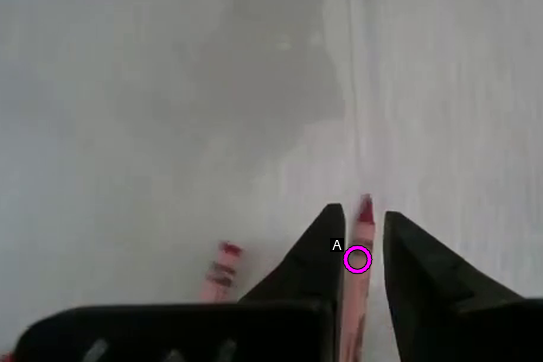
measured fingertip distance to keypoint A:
0.104 m.
